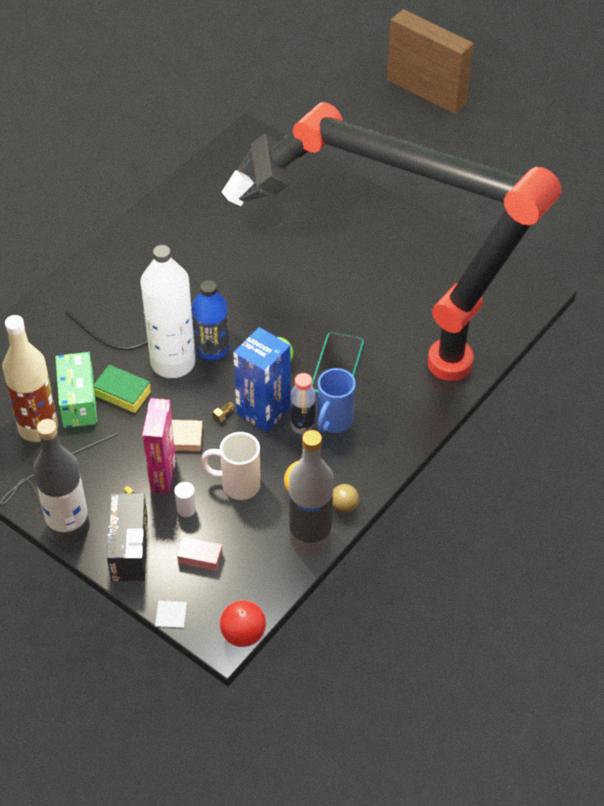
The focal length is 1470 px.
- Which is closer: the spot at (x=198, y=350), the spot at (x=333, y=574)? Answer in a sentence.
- It looks like the spot at (x=198, y=350) is nearer.
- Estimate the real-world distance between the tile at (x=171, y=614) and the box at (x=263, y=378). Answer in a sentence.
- It comes to 0.45 meters.
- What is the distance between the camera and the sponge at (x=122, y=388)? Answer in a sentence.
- I'd estimate 2.81 meters.
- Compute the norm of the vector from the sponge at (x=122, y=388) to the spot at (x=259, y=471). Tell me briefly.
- Roughly 0.33 meters.
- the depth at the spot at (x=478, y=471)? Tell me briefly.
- Depth: 3.65 meters.
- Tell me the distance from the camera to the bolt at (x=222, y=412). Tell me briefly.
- Roughly 2.78 meters.
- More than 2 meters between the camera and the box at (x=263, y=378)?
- Yes.
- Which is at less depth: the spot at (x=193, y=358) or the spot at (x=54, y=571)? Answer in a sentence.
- It's the spot at (x=193, y=358).
